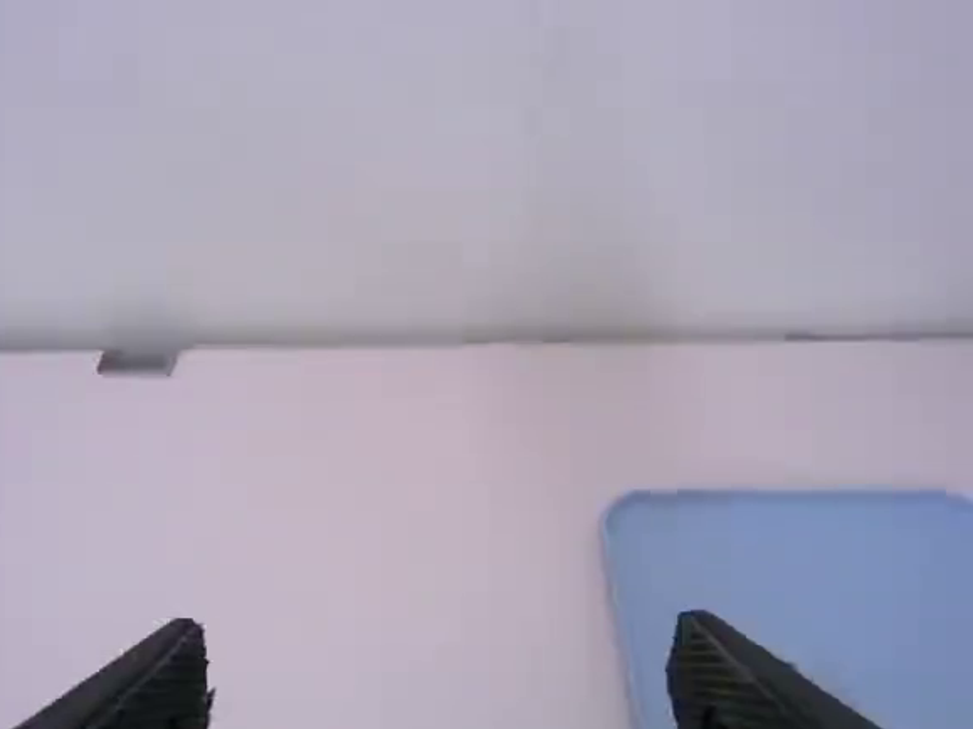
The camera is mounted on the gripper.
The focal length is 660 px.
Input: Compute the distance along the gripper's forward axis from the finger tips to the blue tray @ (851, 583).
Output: approx. 26.0 centimetres
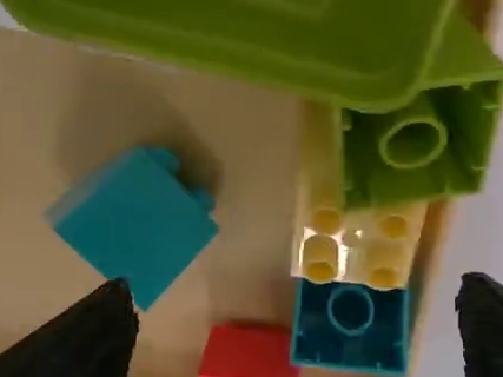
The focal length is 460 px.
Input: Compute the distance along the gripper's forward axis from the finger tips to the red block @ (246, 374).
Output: approx. 2.5 centimetres
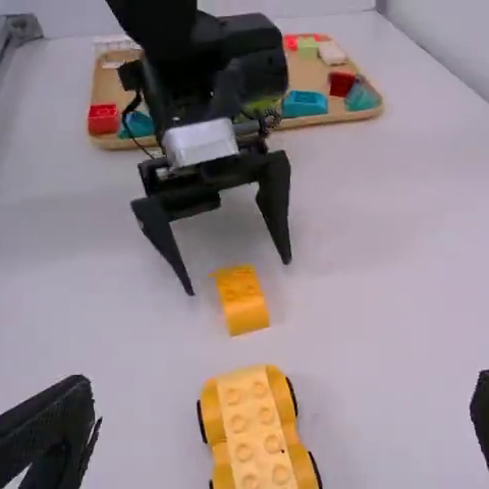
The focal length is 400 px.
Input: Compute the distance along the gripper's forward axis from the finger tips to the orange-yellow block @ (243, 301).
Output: approx. 18.7 centimetres
